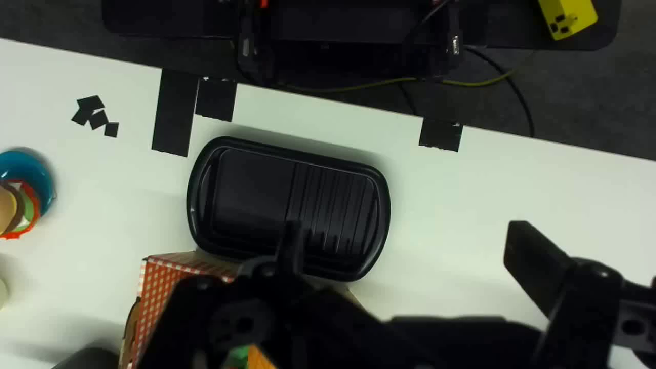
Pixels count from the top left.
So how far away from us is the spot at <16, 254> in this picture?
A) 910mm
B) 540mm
B
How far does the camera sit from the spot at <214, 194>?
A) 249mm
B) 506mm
B
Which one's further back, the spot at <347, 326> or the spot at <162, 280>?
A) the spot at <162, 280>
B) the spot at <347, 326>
A
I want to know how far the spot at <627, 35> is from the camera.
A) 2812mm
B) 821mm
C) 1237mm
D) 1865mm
C
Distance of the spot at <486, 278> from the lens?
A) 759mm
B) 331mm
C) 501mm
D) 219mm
C
